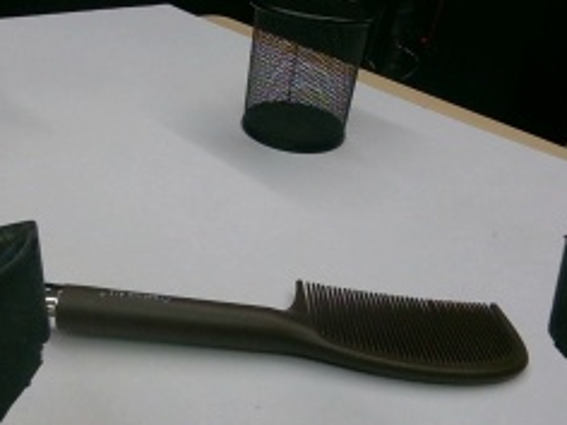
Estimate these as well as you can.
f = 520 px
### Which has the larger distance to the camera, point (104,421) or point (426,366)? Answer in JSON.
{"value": "point (426,366)"}

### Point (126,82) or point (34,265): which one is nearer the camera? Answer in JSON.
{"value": "point (34,265)"}

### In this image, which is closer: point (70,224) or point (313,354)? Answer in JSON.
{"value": "point (313,354)"}

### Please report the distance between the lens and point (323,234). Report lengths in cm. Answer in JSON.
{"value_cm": 30.7}

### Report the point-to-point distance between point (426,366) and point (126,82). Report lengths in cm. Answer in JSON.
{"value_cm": 35.8}

